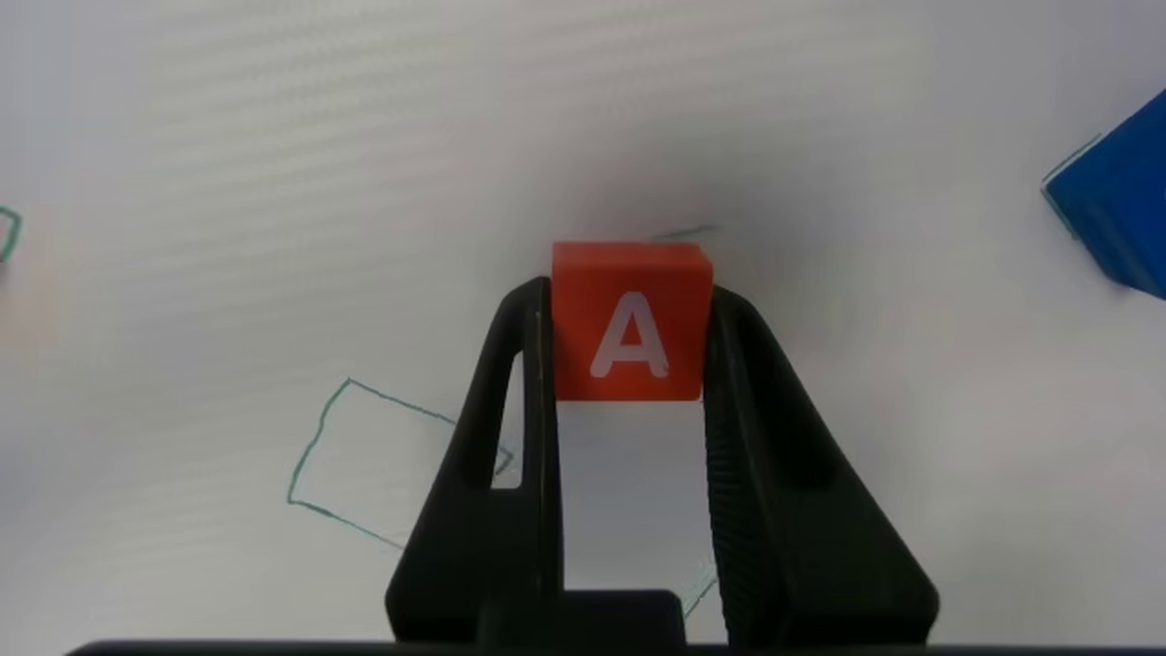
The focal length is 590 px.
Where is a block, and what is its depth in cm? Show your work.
Position in the image: (629, 288)
Edge pixels: (554, 321), (707, 321)
Size in the image = 707 - 554 = 153 px
Actual size ≈ 2.8 cm
Distance from the camera = focal length * actual size / size in the image = 590 * 2.8 / 153 = 10.8 cm
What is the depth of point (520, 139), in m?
0.113
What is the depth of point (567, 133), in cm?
11.3
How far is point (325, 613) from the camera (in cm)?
15.7
